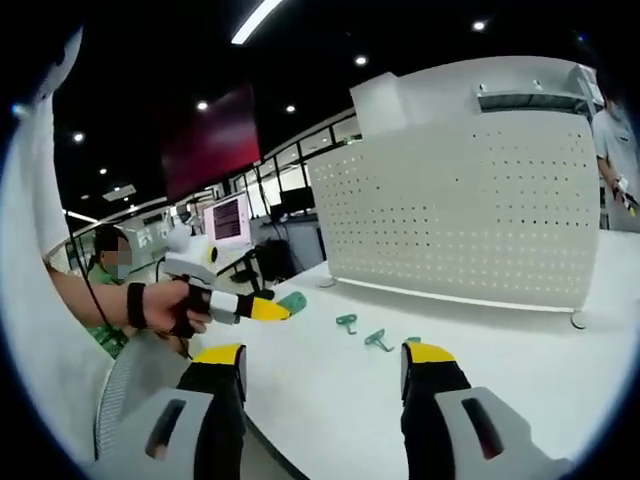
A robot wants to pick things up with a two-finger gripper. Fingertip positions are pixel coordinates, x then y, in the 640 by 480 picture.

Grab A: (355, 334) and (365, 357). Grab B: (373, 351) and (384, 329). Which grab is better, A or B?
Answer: B

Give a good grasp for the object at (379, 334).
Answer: [[364, 335], [393, 342]]

